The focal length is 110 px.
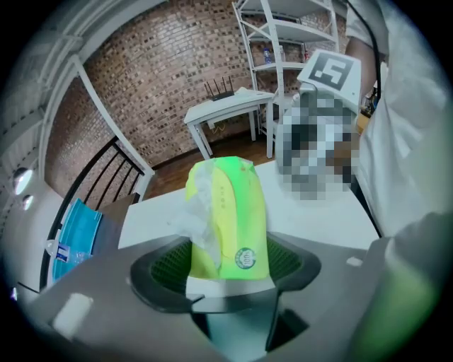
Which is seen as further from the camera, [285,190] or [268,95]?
[268,95]

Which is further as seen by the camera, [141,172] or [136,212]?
[141,172]

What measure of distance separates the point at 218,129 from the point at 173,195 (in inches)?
62.01

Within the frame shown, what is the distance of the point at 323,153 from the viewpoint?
0.358ft

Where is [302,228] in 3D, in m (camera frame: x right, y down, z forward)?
(0.129, 0.081, 0.147)

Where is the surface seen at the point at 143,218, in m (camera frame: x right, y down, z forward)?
(-0.230, 0.108, 0.248)

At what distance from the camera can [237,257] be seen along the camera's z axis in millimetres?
88

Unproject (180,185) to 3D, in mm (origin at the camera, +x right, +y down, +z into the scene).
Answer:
(-662, 81, 1479)

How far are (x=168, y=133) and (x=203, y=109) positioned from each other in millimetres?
982

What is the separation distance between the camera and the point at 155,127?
141.1 centimetres

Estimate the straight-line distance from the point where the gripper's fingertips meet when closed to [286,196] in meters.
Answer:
0.138

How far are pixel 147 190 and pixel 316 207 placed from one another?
2124 millimetres

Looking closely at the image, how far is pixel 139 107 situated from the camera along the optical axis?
1118 millimetres

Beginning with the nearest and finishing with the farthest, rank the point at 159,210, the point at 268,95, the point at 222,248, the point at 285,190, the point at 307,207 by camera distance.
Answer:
the point at 222,248, the point at 307,207, the point at 285,190, the point at 159,210, the point at 268,95

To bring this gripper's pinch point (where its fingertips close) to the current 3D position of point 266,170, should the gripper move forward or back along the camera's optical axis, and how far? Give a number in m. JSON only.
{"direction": "forward", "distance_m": 0.133}

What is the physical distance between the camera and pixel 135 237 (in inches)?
8.40

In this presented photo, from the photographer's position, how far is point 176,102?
1229 millimetres

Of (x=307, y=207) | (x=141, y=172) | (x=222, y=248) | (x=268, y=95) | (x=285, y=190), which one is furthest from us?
(x=141, y=172)

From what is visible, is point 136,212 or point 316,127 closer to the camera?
point 316,127

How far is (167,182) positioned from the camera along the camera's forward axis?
161.3 cm

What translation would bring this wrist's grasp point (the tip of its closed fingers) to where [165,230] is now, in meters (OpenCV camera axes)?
(-0.146, 0.062, 0.102)

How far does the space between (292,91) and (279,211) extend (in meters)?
2.257

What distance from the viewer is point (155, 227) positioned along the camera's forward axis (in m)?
0.221

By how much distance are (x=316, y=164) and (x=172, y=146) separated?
1990mm

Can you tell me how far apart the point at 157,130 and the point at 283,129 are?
1901 mm

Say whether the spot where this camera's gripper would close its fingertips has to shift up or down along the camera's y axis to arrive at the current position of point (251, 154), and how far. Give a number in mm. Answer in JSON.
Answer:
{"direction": "up", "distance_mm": 432}

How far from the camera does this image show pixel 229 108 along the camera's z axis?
0.789 m
